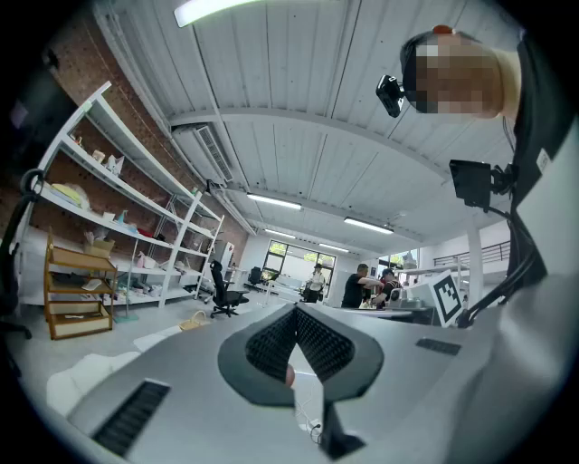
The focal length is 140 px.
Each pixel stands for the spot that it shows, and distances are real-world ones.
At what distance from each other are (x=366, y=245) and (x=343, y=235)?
1022 mm

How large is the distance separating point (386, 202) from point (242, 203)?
383.0 centimetres

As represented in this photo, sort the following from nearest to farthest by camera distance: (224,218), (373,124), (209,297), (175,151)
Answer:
(373,124)
(175,151)
(209,297)
(224,218)

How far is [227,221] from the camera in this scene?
4172mm

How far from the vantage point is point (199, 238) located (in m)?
2.720

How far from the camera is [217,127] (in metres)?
1.634

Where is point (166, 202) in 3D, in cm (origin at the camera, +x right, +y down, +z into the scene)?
(-214.8, -51.6, 184.0)

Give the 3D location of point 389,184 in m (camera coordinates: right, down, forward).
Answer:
(1.584, -0.775, 1.858)

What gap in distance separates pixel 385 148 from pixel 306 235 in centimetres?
366.4

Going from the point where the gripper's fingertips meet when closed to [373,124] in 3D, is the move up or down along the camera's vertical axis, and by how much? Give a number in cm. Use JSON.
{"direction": "up", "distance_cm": 124.4}

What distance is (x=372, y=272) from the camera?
5.600 metres

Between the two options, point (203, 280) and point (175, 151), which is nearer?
point (175, 151)

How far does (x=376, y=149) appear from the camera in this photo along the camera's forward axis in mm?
1272

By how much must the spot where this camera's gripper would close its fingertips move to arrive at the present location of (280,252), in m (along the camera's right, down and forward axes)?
(-0.416, 0.684, 4.909)

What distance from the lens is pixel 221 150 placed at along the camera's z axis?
2032 millimetres

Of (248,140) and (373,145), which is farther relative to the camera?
(248,140)

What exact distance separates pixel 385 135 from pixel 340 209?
1883 millimetres

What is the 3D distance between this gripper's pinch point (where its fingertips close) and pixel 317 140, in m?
1.999

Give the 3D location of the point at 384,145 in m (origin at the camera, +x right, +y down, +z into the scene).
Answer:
(1.028, -0.964, 1.188)

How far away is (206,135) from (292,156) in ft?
4.400

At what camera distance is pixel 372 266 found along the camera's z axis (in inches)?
222.01

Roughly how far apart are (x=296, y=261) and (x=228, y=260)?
2404 mm

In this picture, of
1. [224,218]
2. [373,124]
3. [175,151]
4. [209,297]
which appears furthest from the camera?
[224,218]

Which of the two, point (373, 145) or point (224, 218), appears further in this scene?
point (224, 218)

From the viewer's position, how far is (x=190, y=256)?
2.739 meters

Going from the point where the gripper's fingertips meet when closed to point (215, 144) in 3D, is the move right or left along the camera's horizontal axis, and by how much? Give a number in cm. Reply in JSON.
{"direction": "left", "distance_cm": 115.8}

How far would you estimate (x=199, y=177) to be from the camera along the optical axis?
2393mm
